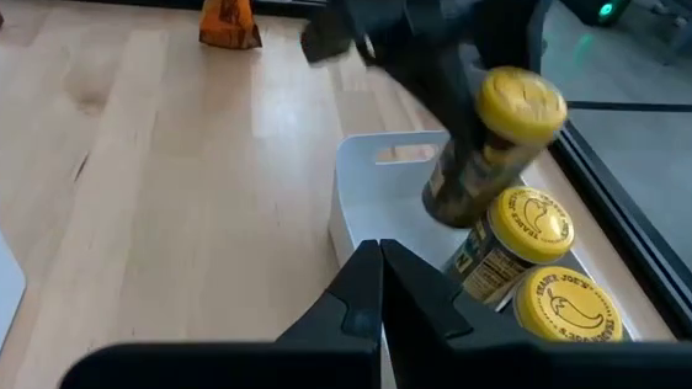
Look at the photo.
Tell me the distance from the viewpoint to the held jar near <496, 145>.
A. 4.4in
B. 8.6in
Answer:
B.
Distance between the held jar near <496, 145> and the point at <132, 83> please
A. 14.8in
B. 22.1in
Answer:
A.
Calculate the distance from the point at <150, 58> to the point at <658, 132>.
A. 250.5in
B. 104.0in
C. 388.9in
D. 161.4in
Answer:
B.
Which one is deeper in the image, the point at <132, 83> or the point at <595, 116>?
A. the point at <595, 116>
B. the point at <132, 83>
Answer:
A.
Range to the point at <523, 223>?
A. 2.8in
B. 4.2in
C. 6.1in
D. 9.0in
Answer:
D.
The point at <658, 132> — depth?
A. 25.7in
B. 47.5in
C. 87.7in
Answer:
C.
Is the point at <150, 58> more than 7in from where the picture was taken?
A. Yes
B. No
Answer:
A.
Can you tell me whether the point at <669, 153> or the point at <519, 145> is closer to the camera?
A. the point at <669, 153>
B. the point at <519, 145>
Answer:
B.
